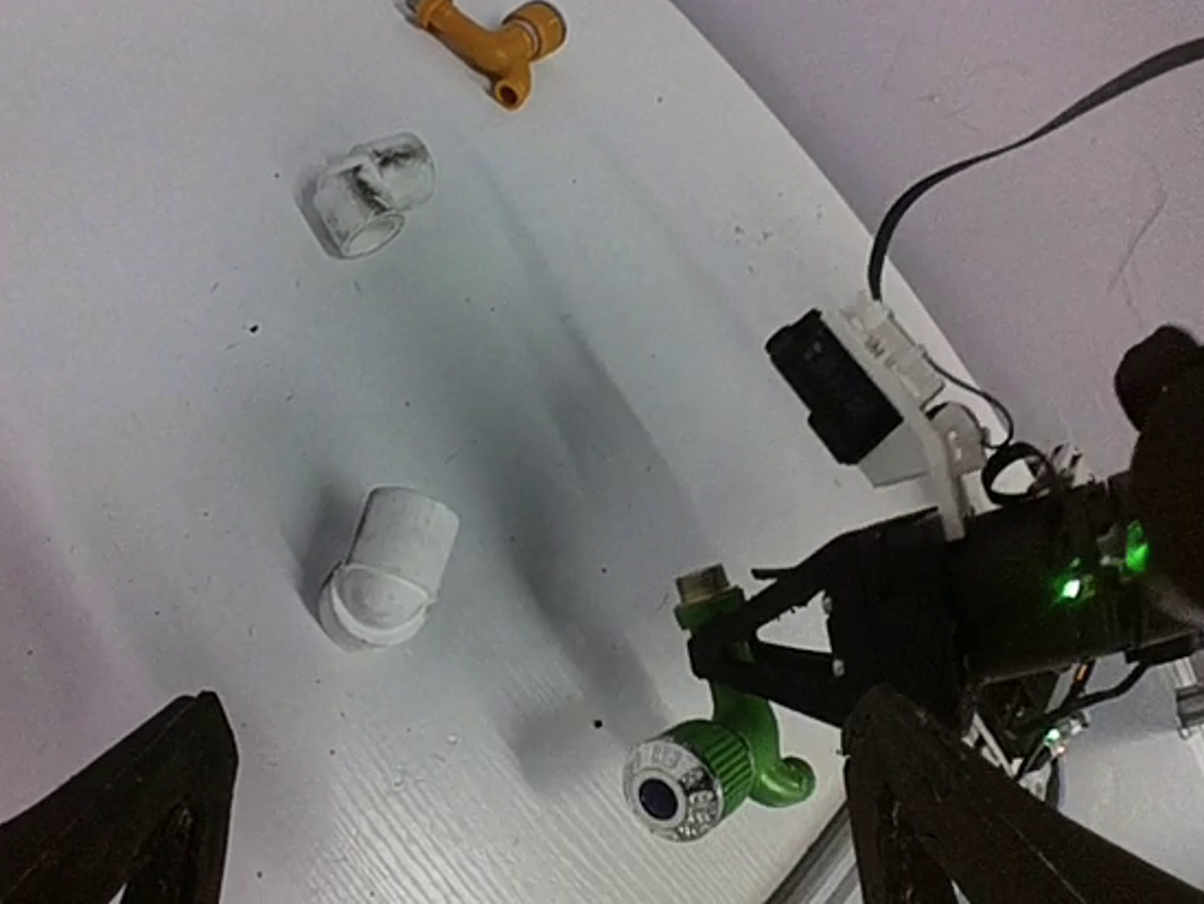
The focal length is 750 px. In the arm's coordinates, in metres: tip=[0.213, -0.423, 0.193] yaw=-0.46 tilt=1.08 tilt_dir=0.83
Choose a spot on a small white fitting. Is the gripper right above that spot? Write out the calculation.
Small white fitting: at (379, 596)
Going straight down, the gripper lands at: (310, 758)
Gap right in the image ≈ 0.009 m
Gap up in the image ≈ 0.054 m
Image right, in the arm's axes = (cos(yaw), sin(yaw)) = (cos(-0.46), sin(-0.46)) = (0.896, -0.444)
Image up, in the arm's axes = (-sin(yaw), cos(yaw)) = (0.444, 0.896)
Move = gap right × image right + gap up × image up = 0.009 × (0.896, -0.444) + 0.054 × (0.444, 0.896) = (0.032, 0.044) m
New position = tip + move = (0.213, -0.423) + (0.032, 0.044) = (0.245, -0.379) m
Length of the move = √(0.032² + 0.044²) = 0.054 m
Lined up (within 0.02 m)? 0.054 ≥ 0.02, so no
